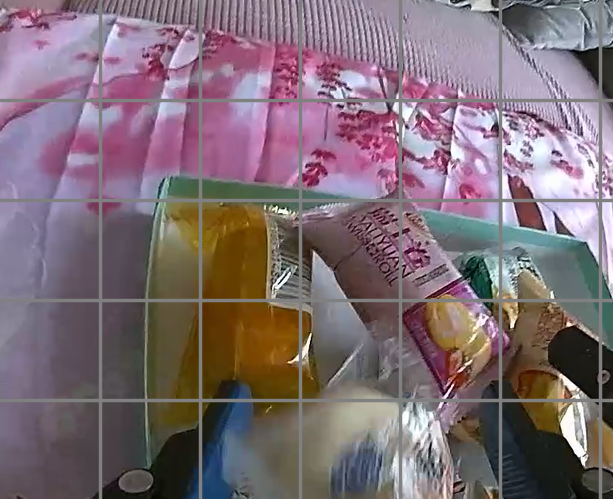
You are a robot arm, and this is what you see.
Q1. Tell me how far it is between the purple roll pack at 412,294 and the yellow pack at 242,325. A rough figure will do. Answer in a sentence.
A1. The purple roll pack at 412,294 and the yellow pack at 242,325 sit about 7 cm from each other.

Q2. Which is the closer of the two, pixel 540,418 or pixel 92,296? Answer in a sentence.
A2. Of pixel 540,418 and pixel 92,296, the camera is closer to pixel 540,418.

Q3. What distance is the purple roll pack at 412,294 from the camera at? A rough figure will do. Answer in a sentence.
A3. Relative to the camera, the purple roll pack at 412,294 sits at a depth of 18 cm.

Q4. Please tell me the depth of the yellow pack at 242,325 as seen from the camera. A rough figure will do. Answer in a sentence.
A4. The distance between the camera and the yellow pack at 242,325 comes out to 17 cm.

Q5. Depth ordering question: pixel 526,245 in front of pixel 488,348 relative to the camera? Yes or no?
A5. No

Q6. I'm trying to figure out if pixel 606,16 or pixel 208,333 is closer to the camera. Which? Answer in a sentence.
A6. Between pixel 606,16 and pixel 208,333, the lens is nearest to pixel 208,333.

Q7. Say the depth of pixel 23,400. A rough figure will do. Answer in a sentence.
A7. The camera sees pixel 23,400 at a depth of 16 cm.

